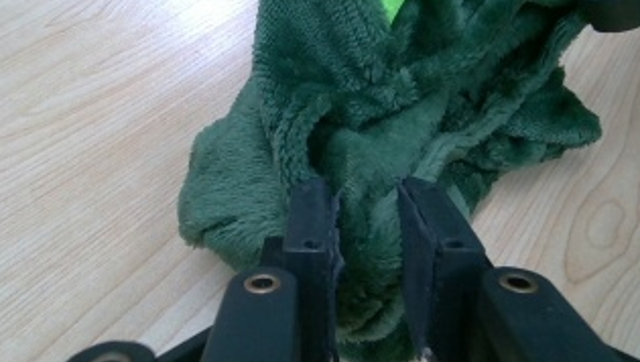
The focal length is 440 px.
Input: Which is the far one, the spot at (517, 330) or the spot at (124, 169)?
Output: spot at (124, 169)
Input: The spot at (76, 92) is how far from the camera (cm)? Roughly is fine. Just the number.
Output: 21
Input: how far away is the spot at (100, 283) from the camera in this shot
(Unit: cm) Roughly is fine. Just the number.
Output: 16
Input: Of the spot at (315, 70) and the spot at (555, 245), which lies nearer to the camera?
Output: spot at (315, 70)
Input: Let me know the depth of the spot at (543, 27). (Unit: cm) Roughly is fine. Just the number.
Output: 15
